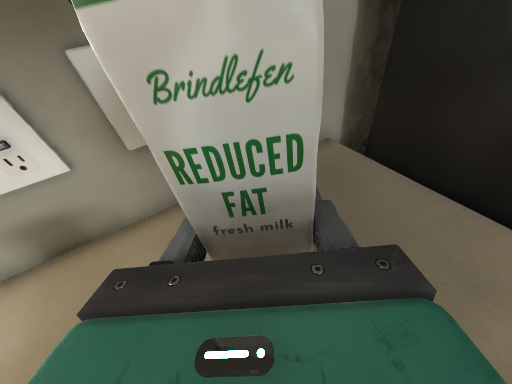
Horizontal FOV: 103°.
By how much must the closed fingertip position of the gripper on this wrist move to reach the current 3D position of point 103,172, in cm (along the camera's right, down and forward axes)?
(-22.0, -3.4, 12.7)

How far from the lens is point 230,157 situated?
0.079 metres

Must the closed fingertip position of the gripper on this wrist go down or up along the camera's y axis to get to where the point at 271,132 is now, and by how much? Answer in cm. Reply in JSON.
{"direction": "up", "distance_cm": 2.7}

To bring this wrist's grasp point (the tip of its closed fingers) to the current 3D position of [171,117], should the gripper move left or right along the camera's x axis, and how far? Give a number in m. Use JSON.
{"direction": "left", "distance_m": 0.031}

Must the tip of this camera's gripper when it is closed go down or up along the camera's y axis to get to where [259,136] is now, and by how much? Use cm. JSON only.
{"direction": "up", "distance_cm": 2.6}

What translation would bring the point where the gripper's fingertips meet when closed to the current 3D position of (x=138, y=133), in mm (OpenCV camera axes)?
(-164, -86, 115)

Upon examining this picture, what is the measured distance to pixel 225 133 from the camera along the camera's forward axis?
0.237 feet

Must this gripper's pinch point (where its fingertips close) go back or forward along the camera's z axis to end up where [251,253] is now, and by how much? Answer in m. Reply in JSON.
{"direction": "back", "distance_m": 0.040}

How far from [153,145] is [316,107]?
2.36 inches

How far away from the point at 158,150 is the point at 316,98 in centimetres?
6.0

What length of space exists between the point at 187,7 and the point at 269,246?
4.23 inches

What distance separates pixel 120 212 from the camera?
336 millimetres

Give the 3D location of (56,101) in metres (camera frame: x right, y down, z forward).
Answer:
(-0.225, -0.102, 0.230)

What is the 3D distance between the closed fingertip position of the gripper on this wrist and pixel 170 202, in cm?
26.0

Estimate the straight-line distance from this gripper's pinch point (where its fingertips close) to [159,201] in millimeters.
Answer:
260

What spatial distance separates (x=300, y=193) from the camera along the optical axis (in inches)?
3.63

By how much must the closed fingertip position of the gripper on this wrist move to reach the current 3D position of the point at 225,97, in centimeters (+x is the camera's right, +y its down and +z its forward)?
(-1.2, -3.6, -10.0)

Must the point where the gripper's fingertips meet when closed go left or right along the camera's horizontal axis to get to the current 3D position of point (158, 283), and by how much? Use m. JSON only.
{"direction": "left", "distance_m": 0.037}

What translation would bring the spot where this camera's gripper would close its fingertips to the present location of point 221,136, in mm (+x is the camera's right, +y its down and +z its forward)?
(-15, -26, -92)

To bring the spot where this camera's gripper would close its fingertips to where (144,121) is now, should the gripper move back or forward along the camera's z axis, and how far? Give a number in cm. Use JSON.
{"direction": "back", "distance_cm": 9.5}
